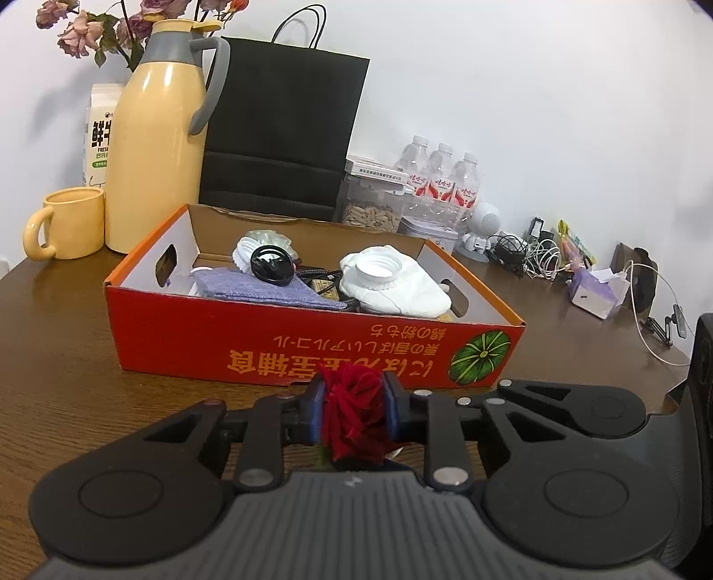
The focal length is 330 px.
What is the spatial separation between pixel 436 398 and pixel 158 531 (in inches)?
3.34

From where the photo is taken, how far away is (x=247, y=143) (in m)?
0.470

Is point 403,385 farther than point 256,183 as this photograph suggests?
No

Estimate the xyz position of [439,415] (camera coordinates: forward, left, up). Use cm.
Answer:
(8.7, -2.4, -3.3)

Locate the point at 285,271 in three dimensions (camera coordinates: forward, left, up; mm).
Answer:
(286, 60, 23)

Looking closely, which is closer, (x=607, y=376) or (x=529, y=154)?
(x=607, y=376)

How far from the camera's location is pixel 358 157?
2.039 ft

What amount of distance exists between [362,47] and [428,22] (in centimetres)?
16.4

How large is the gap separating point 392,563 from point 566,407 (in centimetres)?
13.3

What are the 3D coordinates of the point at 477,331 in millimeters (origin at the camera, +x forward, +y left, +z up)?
(245, -95, -26)

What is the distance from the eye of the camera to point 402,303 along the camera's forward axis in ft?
0.883

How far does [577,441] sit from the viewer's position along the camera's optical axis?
0.204 ft

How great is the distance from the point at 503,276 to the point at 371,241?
37.5cm

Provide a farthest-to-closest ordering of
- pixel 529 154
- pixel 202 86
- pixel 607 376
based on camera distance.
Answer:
pixel 529 154, pixel 607 376, pixel 202 86

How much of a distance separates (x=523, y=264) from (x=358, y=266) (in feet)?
1.981

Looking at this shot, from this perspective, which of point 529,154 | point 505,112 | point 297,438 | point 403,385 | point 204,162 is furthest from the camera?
point 529,154

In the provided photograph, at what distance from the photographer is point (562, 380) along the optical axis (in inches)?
13.01

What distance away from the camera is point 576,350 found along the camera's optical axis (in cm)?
41.4

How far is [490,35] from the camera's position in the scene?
1.763ft

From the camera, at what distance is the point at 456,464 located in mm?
63

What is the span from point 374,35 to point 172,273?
58.2cm

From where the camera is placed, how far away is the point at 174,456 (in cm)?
6.1

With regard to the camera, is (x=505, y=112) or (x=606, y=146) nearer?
(x=505, y=112)
